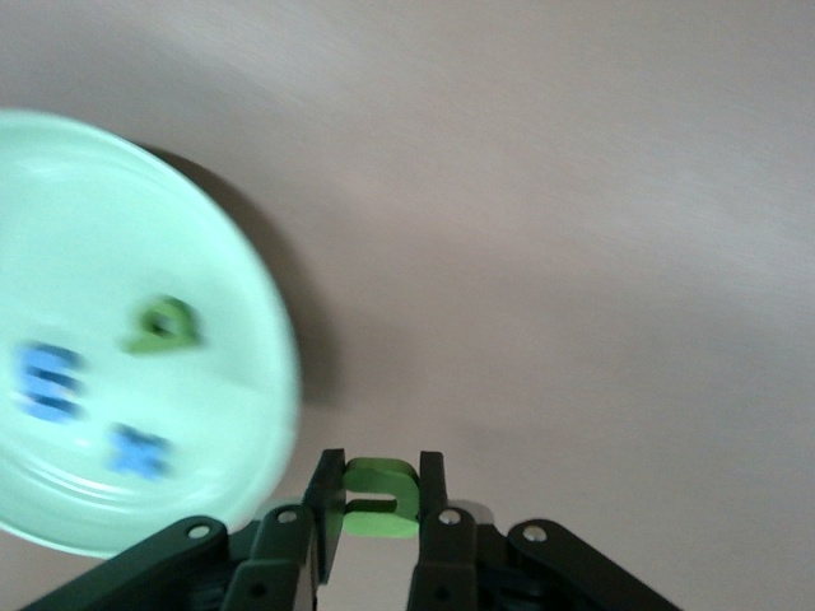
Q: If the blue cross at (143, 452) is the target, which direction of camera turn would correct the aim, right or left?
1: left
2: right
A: 1
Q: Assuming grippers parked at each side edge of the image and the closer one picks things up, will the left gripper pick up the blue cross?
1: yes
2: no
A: 1
